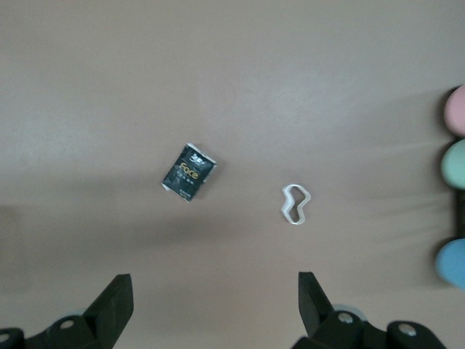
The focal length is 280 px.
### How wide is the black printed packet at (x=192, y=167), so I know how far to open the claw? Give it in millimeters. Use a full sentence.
For the black printed packet at (x=192, y=167), the width is 53 millimeters.

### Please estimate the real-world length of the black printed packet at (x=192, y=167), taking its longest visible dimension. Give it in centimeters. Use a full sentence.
The true length of the black printed packet at (x=192, y=167), not its pixel size, is 7.6 centimeters.

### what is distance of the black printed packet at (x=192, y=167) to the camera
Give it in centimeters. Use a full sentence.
The estimated depth of the black printed packet at (x=192, y=167) from the camera is 43.6 centimeters.

